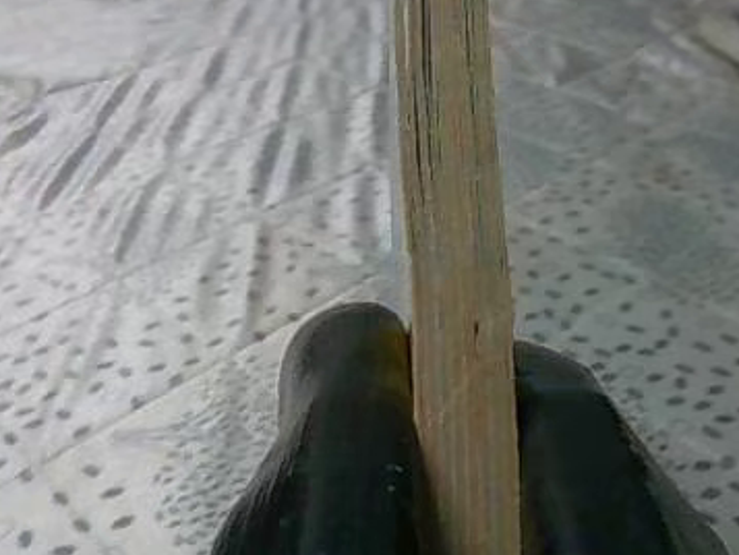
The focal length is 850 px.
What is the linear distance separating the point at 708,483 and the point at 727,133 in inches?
13.73

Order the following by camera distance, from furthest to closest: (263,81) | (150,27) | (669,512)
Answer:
(150,27) → (263,81) → (669,512)

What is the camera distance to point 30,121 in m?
0.670

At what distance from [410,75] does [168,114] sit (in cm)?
60.7

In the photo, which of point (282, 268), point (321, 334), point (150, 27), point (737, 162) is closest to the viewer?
point (321, 334)

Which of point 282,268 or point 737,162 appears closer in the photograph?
point 282,268

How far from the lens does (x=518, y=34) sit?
2.590ft

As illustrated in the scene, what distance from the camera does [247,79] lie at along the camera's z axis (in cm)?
72.2

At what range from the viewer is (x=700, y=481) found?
1.091ft

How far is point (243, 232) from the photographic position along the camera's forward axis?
0.509 metres

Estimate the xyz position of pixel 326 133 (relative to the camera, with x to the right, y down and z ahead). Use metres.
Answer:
(-0.032, -0.105, 0.624)

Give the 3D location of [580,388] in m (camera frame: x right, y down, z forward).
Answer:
(0.020, 0.011, 0.080)

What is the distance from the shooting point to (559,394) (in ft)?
0.252

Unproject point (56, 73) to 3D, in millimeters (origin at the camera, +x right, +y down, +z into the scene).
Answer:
(-277, -180, 755)

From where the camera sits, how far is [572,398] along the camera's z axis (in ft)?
0.250

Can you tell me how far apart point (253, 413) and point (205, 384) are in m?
0.033

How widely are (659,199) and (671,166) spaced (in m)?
0.050

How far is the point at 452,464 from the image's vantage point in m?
0.068

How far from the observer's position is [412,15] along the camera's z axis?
3.70 inches

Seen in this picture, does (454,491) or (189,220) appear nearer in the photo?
(454,491)

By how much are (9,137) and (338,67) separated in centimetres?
27.3

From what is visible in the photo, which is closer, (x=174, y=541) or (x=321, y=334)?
(x=321, y=334)
